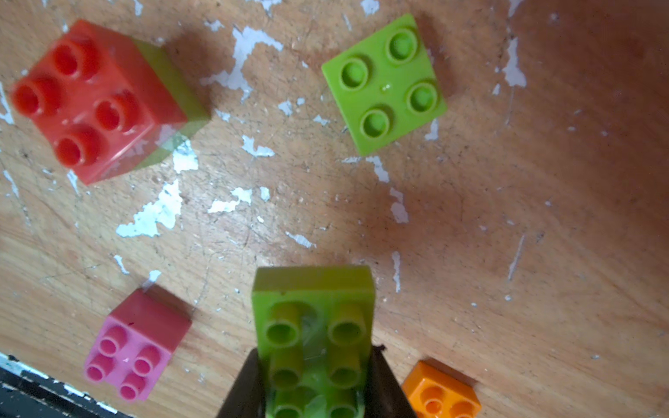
Between the surface at <17, 409> and the surface at <658, 368>, what's the distance?
Answer:
About 33.6 centimeters
I want the depth gap: how far behind the surface at <334, 393> is the surface at <16, 184>?
Answer:
About 3.2 centimeters
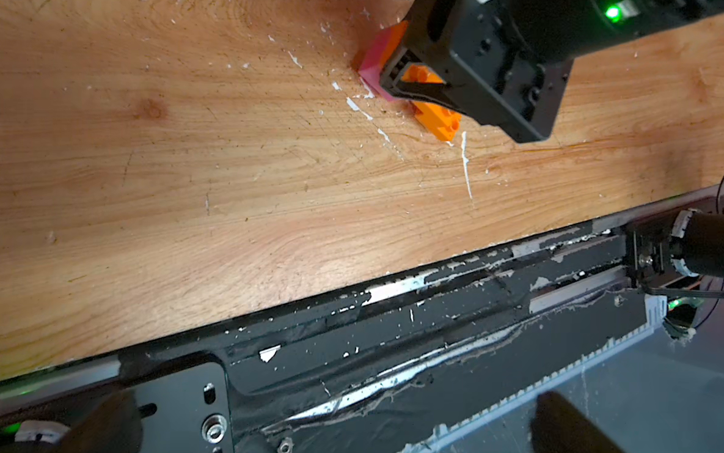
Between the surface at <46, 290> and the surface at <123, 123>, what's the distance?
Answer:
About 8.5 centimeters
I want the depth gap: how far behind the surface at <235, 31> is the surface at <703, 445>?
Answer:
About 32.0 centimeters
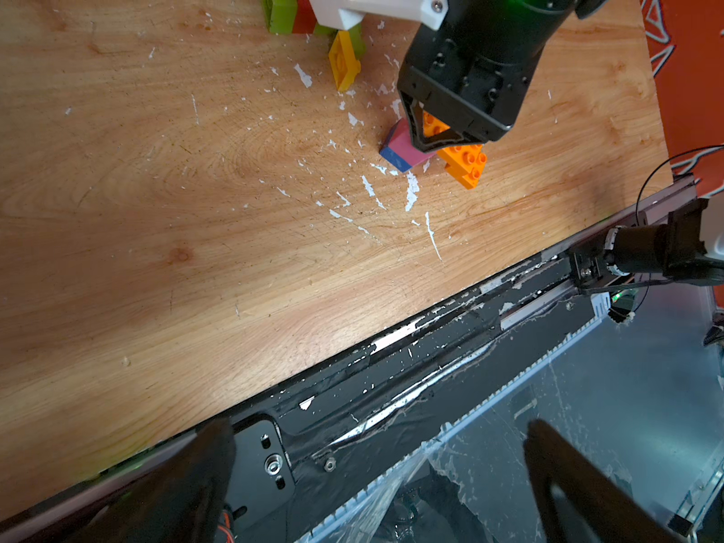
Between the surface at <478, 478> and the surface at <40, 427>, what's the distance?
Answer:
About 37.8 centimeters
